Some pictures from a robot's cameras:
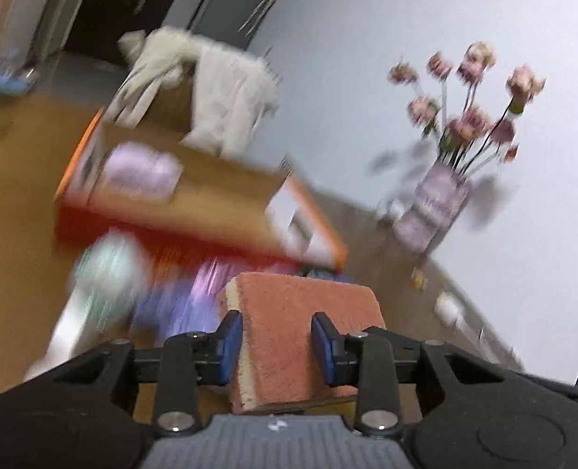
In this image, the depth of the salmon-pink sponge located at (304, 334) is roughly 16.2 cm.
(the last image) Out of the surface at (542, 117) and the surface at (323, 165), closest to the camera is the surface at (542, 117).
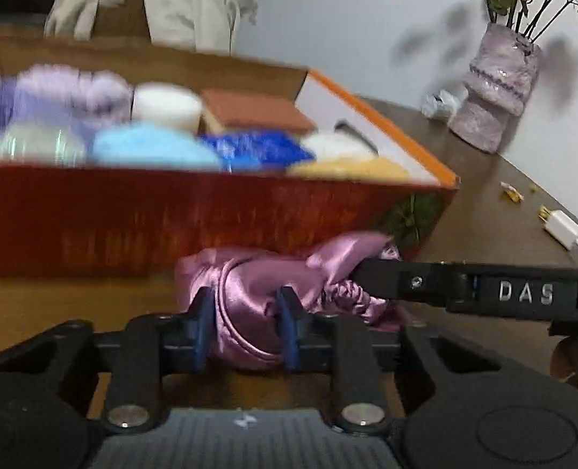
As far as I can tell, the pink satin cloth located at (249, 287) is 14.9 cm from the camera.
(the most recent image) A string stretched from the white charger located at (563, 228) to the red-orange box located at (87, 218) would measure 54.2 cm.
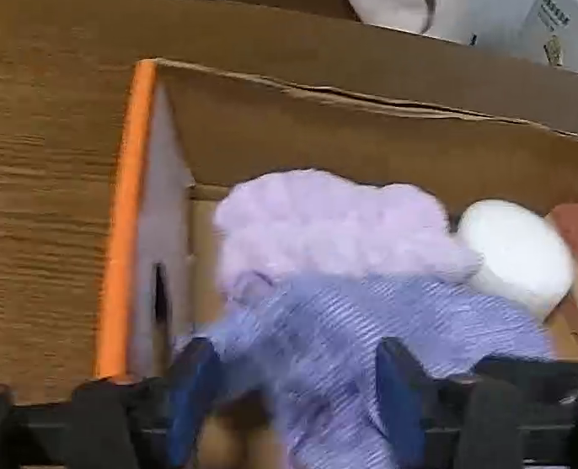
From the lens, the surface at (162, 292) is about 19.6 cm away.
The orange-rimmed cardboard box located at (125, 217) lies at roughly 17.4 cm from the camera.
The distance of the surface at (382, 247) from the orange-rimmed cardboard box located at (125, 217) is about 10.5 cm.
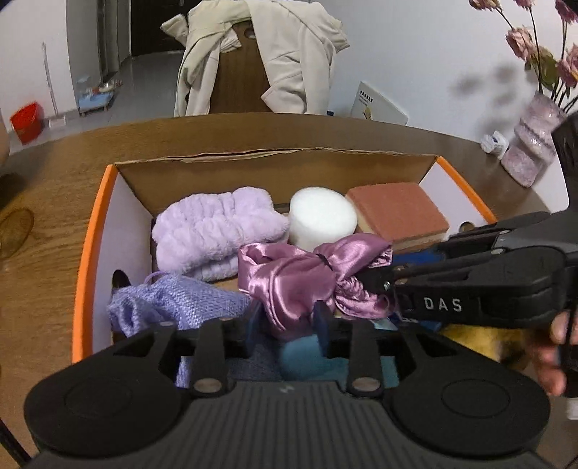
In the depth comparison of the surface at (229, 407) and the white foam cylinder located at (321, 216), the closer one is the surface at (229, 407).
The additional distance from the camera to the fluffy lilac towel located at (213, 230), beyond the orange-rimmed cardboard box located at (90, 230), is 5.7 cm.
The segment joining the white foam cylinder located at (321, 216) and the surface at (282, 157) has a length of 6.0 cm.
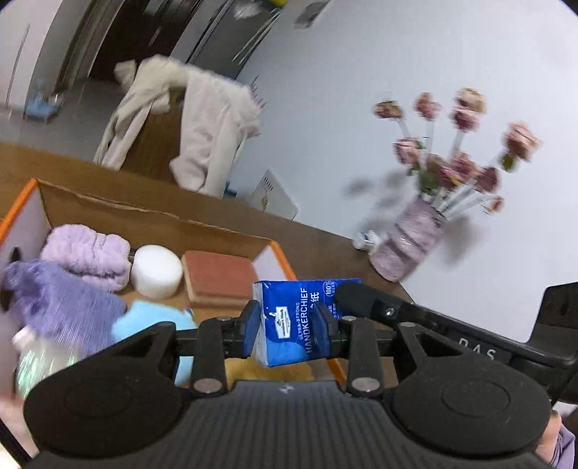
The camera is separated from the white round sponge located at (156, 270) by 26.8 cm.
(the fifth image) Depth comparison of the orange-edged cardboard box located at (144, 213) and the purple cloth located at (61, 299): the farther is the orange-edged cardboard box.
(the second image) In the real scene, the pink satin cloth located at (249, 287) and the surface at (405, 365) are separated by 7.2 cm, point to point.
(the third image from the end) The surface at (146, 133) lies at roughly 20.5 cm from the camera.
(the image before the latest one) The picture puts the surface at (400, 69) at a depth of 92.5 cm.
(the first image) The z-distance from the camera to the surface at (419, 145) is 105.7 cm.
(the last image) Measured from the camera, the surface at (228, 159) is 95.9 cm away.
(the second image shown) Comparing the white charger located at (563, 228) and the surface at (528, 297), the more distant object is the white charger located at (563, 228).
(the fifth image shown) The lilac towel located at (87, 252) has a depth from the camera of 21.2 cm.
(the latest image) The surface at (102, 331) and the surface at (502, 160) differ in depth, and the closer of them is the surface at (102, 331).
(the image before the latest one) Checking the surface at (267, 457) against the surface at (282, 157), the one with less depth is the surface at (267, 457).
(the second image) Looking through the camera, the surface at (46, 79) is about 24.7 cm away.
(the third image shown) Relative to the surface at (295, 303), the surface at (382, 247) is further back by 6.3 cm.
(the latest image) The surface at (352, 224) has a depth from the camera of 98.3 cm.
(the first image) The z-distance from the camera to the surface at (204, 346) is 10.8 cm.
